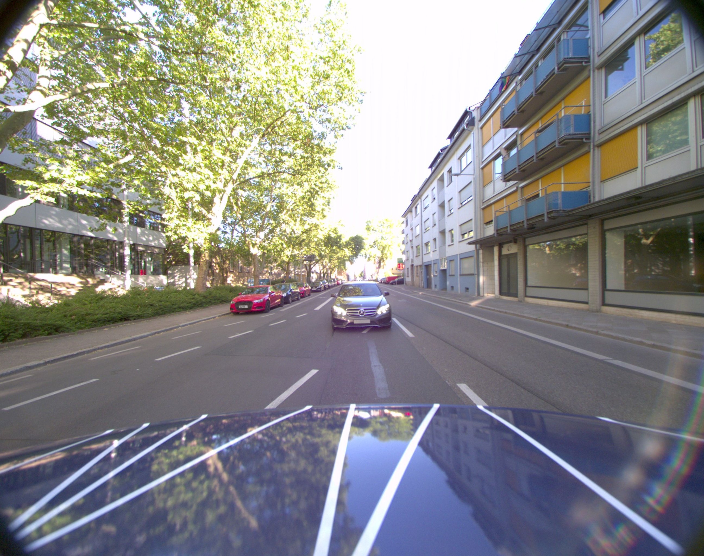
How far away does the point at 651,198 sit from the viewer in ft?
21.7

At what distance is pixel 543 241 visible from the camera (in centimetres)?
1162

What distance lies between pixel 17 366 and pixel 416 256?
35352 mm

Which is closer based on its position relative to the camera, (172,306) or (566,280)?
(172,306)

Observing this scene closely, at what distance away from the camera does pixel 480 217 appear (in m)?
17.1

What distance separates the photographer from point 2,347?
624cm

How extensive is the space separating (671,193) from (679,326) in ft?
11.7

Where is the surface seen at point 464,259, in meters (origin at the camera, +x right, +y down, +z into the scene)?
(9.07, -1.71, 20.27)

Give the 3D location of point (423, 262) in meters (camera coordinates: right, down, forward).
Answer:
(9.13, -2.44, 32.39)

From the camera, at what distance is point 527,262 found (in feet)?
41.6

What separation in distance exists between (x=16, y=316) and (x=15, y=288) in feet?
28.2

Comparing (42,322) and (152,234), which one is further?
(152,234)

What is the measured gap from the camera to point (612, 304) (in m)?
8.50

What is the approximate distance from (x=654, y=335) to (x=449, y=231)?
17785 millimetres

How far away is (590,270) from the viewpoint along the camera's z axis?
30.1 feet

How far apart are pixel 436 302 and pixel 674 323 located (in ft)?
34.0

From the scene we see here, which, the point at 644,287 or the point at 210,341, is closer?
the point at 210,341

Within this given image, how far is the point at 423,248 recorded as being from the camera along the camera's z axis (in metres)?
32.1

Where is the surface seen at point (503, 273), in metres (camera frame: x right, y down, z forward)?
(8.99, -0.45, 14.81)

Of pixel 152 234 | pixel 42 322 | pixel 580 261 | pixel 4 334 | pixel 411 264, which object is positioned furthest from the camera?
pixel 411 264

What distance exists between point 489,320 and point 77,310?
48.3 ft

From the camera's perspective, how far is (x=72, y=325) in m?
7.91

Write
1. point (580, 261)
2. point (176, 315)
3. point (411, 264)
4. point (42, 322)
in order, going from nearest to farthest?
point (42, 322), point (176, 315), point (580, 261), point (411, 264)
